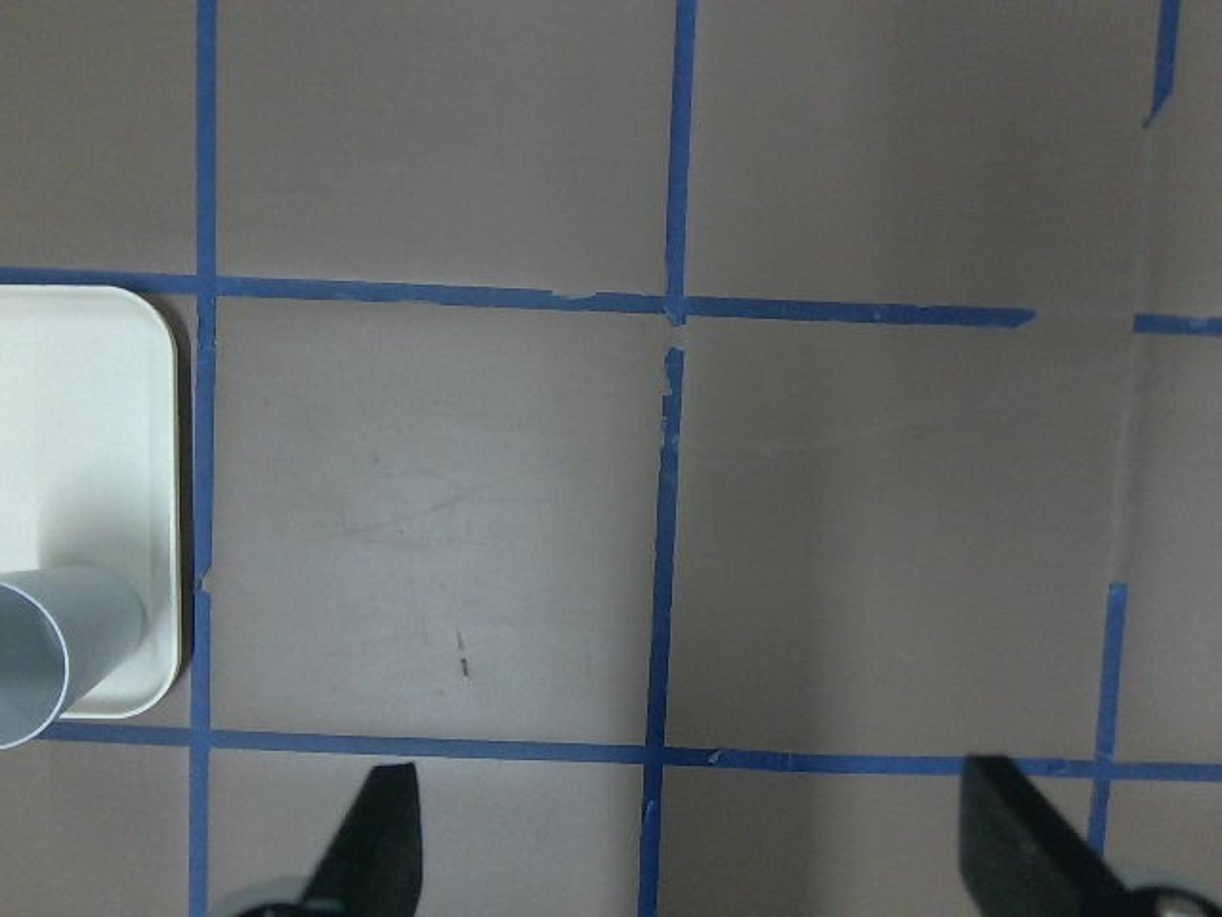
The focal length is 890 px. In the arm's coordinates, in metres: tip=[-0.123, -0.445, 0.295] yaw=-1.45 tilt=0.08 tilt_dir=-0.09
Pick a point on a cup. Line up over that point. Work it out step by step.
Cup: at (69, 619)
Where the gripper would land: (635, 552)
Gap right in the image ≈ -0.255 m
Gap up in the image ≈ -0.014 m
Image right, in the arm's axes = (cos(yaw), sin(yaw)) = (cos(-1.45), sin(-1.45)) = (0.121, -0.993)
Image up, in the arm's axes = (-sin(yaw), cos(yaw)) = (0.993, 0.121)
Move = gap right × image right + gap up × image up = -0.255 × (0.121, -0.993) + (-0.014) × (0.993, 0.121) = (-0.045, 0.252) m
Target = tip + move = (-0.123, -0.445) + (-0.045, 0.252) = (-0.168, -0.193) m
Length of the move = √((-0.045)² + 0.252²) = 0.256 m
Lined up already (within 0.02 m)? 0.256 ≥ 0.02, so no
